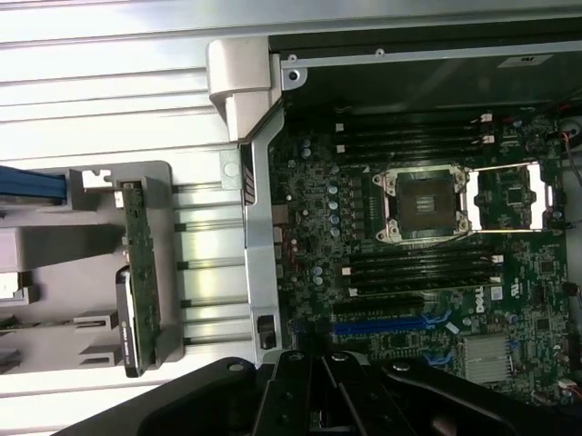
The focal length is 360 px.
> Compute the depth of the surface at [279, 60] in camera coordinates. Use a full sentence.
In camera coordinates, the surface at [279, 60] has a depth of 20 cm.
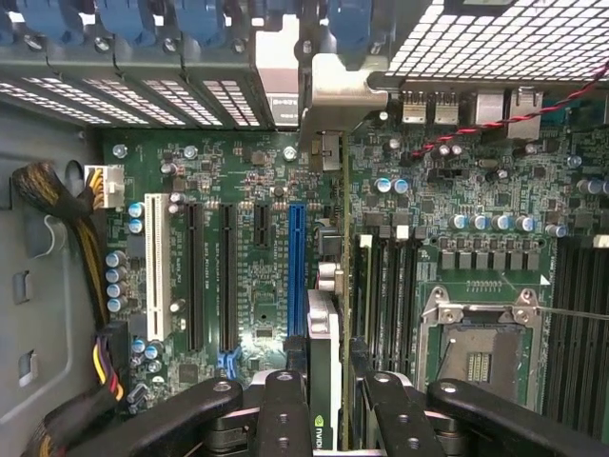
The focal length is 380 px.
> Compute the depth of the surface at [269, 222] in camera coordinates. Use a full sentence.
In camera coordinates, the surface at [269, 222] has a depth of 22 cm.
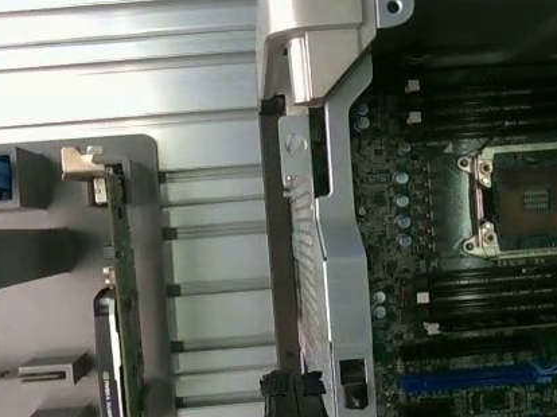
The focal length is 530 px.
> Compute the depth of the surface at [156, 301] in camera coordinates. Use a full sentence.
In camera coordinates, the surface at [156, 301] has a depth of 36 cm.
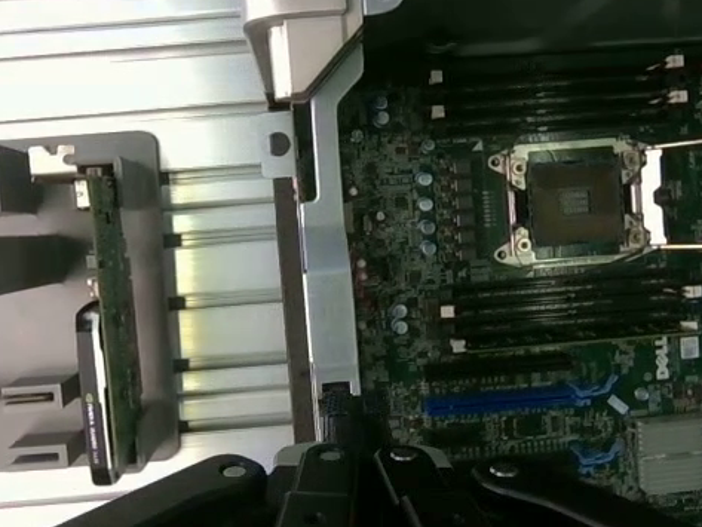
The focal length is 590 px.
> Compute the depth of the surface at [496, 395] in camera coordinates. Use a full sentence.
In camera coordinates, the surface at [496, 395] has a depth of 36 cm.
